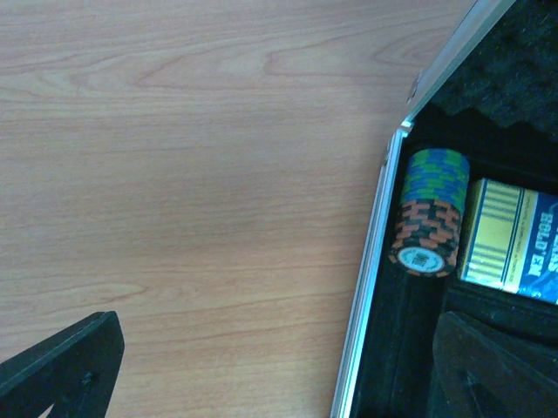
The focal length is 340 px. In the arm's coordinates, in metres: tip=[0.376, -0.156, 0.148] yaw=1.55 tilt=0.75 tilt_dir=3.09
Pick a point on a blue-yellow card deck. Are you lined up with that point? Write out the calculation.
Blue-yellow card deck: at (510, 231)
Going straight down, the gripper lands at: (272, 327)
Gap right in the image: about 0.147 m
Gap up in the image: about 0.057 m
Image right, in the arm's axes = (cos(yaw), sin(yaw)) = (cos(1.55), sin(1.55)) = (0.021, 1.000)
Image up, in the arm's axes = (-sin(yaw), cos(yaw)) = (-1.000, 0.021)
Move = gap right * image right + gap up * image up = 0.147 * (0.021, 1.000) + 0.057 * (-1.000, 0.021) = (-0.054, 0.148) m
Target = tip + move = (0.376, -0.156) + (-0.054, 0.148) = (0.322, -0.008) m
Length of the move = sqrt((-0.054)^2 + 0.148^2) = 0.158 m
Lined up (within 0.02 m)? 0.158 >= 0.02, so no
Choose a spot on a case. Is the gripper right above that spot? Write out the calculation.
Case: at (483, 102)
Going straight down, the gripper lands at: (272, 327)
Gap right in the image: about 0.125 m
Gap up in the image: about 0.130 m
Image right, in the arm's axes = (cos(yaw), sin(yaw)) = (cos(1.55), sin(1.55)) = (0.021, 1.000)
Image up, in the arm's axes = (-sin(yaw), cos(yaw)) = (-1.000, 0.021)
Move = gap right * image right + gap up * image up = 0.125 * (0.021, 1.000) + 0.130 * (-1.000, 0.021) = (-0.127, 0.128) m
Target = tip + move = (0.376, -0.156) + (-0.127, 0.128) = (0.249, -0.028) m
Length of the move = sqrt((-0.127)^2 + 0.128^2) = 0.180 m
Lined up (within 0.02 m)? 0.180 >= 0.02, so no
